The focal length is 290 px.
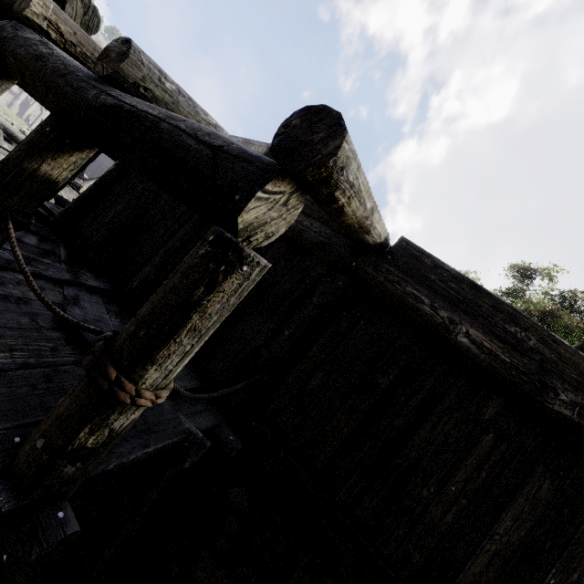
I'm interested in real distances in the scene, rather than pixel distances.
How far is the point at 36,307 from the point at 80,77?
2.20 meters

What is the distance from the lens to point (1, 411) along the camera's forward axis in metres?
1.85

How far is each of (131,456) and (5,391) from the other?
956 mm

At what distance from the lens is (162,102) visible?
293 cm

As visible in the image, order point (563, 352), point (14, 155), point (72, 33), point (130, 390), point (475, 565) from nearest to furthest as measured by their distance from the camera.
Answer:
1. point (130, 390)
2. point (14, 155)
3. point (475, 565)
4. point (563, 352)
5. point (72, 33)

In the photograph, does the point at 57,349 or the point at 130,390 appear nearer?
the point at 130,390

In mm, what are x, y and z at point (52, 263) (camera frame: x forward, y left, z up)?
(3988, 3272, 393)

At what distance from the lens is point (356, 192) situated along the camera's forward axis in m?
2.06

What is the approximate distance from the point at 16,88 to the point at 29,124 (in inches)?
237

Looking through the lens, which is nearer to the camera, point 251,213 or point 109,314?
point 251,213

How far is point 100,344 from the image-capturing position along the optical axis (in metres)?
1.62

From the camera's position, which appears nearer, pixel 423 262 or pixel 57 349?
pixel 57 349

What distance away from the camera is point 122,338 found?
163 cm

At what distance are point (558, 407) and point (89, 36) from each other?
707cm

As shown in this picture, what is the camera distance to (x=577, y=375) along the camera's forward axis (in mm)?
2891

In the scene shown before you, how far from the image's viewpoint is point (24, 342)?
2.45 metres

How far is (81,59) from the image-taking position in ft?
13.0

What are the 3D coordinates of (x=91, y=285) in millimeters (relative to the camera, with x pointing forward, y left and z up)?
(4109, 2819, 96)

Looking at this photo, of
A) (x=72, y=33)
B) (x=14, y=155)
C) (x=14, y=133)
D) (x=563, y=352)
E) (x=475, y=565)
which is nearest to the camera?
(x=14, y=155)

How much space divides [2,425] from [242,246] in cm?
184

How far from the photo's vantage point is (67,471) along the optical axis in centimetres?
161

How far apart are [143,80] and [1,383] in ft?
8.98

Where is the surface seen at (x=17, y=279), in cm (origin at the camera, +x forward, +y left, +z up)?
(315, 296, 13)
